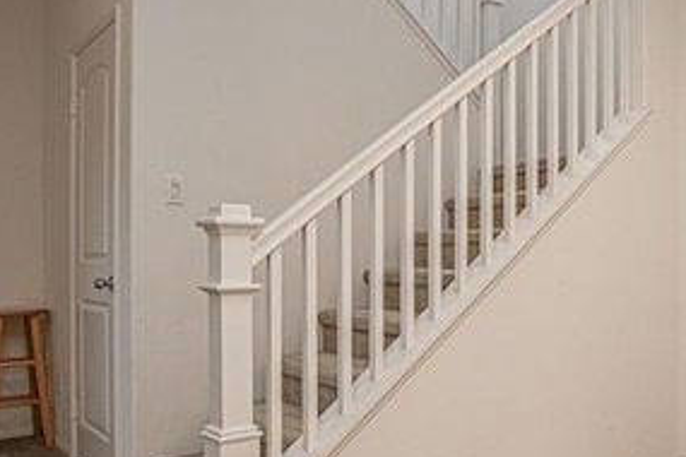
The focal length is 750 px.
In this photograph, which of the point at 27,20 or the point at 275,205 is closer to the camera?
the point at 275,205

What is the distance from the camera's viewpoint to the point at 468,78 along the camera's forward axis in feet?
8.22

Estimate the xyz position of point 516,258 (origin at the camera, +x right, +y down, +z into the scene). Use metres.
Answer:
(0.62, 0.11, 2.60)

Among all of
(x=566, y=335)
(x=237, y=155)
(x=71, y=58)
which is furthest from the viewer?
(x=71, y=58)

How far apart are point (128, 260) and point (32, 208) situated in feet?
5.69

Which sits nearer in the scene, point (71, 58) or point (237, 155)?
point (237, 155)

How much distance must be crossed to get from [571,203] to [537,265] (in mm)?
313

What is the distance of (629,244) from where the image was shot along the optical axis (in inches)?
116

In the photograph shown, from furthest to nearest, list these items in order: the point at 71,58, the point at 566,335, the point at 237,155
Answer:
the point at 71,58
the point at 237,155
the point at 566,335

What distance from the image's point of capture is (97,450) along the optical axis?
3572 millimetres

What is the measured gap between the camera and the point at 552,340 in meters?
2.68

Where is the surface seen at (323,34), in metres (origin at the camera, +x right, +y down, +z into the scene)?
(-0.06, -0.90, 3.61)

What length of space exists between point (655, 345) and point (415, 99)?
5.62ft

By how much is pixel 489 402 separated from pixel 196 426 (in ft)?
4.18

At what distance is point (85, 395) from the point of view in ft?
12.3

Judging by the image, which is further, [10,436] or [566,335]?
[10,436]

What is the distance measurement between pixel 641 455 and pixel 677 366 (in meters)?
0.44

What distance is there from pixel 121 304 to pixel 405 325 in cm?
132

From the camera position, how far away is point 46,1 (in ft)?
15.0

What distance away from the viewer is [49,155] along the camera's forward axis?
14.7ft

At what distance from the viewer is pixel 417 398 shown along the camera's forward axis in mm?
2353

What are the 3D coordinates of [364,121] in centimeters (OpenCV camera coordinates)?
(13, -52, 370)

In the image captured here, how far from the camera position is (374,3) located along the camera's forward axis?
12.3ft
